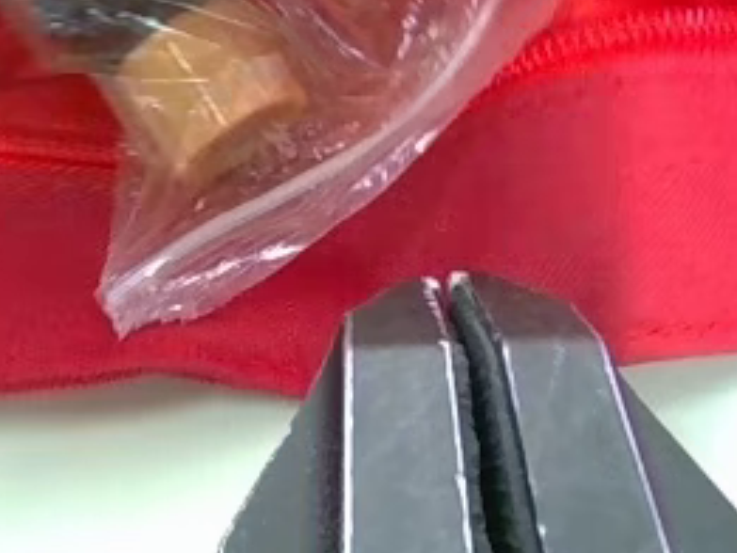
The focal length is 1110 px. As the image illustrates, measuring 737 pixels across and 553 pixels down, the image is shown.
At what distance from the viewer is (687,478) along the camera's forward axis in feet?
0.223

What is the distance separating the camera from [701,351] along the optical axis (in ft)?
0.370

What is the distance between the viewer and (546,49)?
0.109m

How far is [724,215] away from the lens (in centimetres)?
11.1

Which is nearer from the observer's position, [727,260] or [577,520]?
[577,520]

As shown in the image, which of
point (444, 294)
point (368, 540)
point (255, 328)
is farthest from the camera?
point (255, 328)

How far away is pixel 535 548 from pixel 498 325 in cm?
1.9

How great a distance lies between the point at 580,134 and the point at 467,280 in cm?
3.1

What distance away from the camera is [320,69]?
107 mm

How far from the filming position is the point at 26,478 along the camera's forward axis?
0.119 meters

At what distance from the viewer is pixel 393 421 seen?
70 millimetres

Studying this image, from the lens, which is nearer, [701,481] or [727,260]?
[701,481]

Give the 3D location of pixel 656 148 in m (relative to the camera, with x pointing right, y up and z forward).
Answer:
(0.028, 0.013, 0.109)

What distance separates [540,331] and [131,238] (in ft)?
0.164

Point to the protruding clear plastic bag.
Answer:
(280, 128)

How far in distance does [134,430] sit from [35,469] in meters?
0.012

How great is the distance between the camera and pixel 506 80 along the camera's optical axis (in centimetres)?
11.1

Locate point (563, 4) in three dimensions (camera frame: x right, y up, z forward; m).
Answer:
(0.019, 0.026, 0.107)
